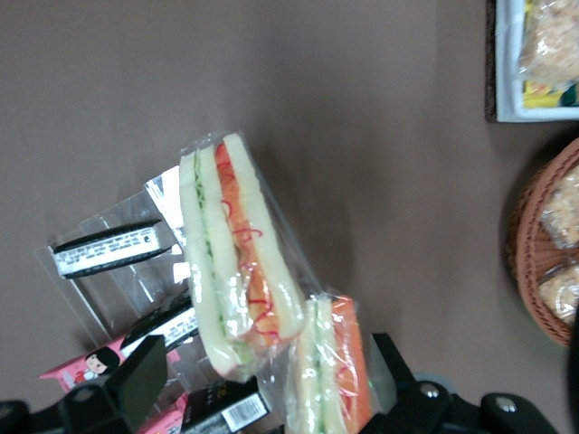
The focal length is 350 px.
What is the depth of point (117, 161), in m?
0.381
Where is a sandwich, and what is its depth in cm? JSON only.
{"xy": [248, 300], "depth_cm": 17.0}
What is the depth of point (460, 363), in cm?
46.9
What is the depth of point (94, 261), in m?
0.254
